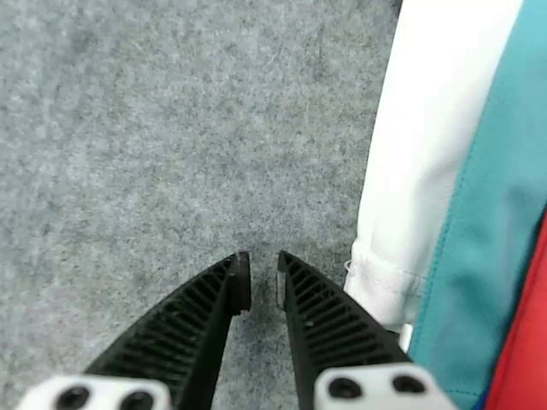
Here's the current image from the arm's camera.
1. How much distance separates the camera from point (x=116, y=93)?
16.6 cm
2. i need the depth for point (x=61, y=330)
16.0 cm
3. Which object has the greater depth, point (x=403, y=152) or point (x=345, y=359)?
point (x=403, y=152)
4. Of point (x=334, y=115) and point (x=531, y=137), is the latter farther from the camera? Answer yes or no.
no
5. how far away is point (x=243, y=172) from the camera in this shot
16.4 cm
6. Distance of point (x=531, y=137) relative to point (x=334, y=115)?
7.1 cm
